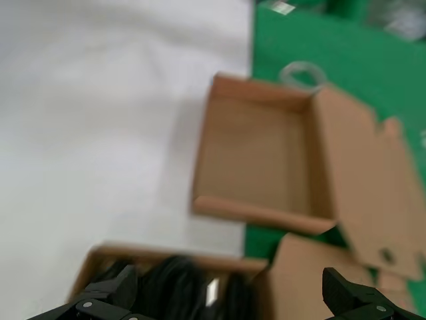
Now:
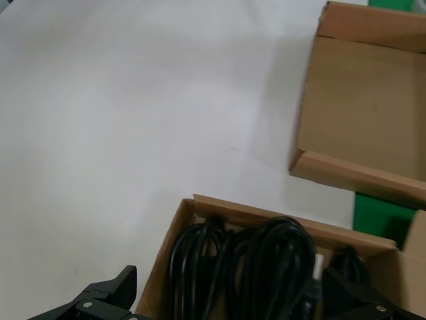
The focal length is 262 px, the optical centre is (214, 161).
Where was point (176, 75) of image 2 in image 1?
[87, 128]
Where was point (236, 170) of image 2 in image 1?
[144, 214]
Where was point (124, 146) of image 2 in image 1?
[31, 199]
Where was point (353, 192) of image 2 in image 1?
[244, 223]
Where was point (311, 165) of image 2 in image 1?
[205, 205]
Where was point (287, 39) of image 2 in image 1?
[188, 98]
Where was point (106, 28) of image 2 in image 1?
[13, 81]
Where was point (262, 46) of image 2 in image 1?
[167, 103]
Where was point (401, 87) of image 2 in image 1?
[275, 137]
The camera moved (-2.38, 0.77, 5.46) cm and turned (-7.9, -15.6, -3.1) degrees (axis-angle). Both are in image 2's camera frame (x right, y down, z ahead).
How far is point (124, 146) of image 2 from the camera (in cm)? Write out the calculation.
In image 1: (31, 199)
Lens distortion: small
Without the rotation = (31, 199) rotated by (7.9, 15.6, 3.1) degrees = (122, 153)
Parallax in y = 153 − 146 = 7 px, too small to triangulate
Depth by eye ≈ 32.4 cm
